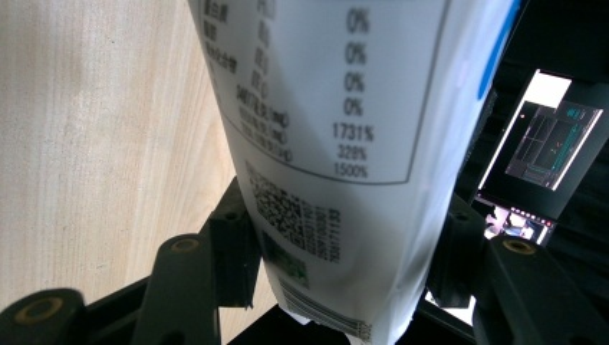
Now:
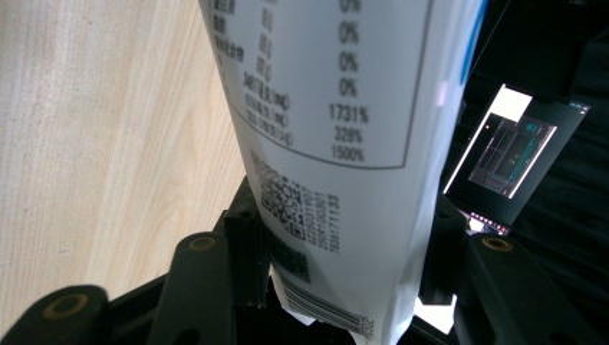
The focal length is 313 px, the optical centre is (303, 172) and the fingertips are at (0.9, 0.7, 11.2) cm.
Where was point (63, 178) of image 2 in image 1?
[97, 196]
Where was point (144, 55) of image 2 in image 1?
[165, 69]
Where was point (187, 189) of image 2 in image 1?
[215, 199]
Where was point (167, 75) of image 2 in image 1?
[189, 87]
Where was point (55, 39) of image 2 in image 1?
[81, 61]
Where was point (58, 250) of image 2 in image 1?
[96, 266]
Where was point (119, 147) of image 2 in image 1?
[148, 161]
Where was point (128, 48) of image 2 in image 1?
[150, 63]
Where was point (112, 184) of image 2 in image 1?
[143, 199]
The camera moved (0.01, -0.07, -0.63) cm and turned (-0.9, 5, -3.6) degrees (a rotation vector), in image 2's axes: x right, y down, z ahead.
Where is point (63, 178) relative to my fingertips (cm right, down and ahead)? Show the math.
In image 1: (97, 196)
Lens distortion: small
Corrected for the turn = (97, 196) rotated by (0.9, -5, 3.6) degrees = (55, 178)
Shift in x = 55 − 63 = -8 px, too small to triangulate
Depth ≈ 17.7 cm
Right of the camera = (x − centre x) × depth ÷ focal length = (63 − 303) × 17.7 ÷ 313 = -13.6 cm
Down from the camera = (y − centre y) × depth ÷ focal length = (178 − 172) × 17.7 ÷ 313 = 0.3 cm
From the fingertips = (right, down, depth) − fingertips = (-13.6, 0.3, 17.7) − (0.9, 0.7, 11.2) = (-14.5, -0.4, 6.5) cm
Between the fingers? no
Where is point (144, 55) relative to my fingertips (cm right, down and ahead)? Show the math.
In image 1: (165, 69)
Lens distortion: small
Corrected for the turn = (165, 69) rotated by (0.9, -5, 3.6) degrees = (137, 49)
Shift in x = 137 − 144 = -7 px, too small to triangulate
Depth ≈ 18.4 cm
Right of the camera ≈ -9.5 cm
Down from the camera ≈ -6.9 cm
From the fingertips = (right, down, depth) − fingertips = (-9.5, -6.9, 18.4) − (0.9, 0.7, 11.2) = (-10.4, -7.6, 7.2) cm
Between the fingers? no
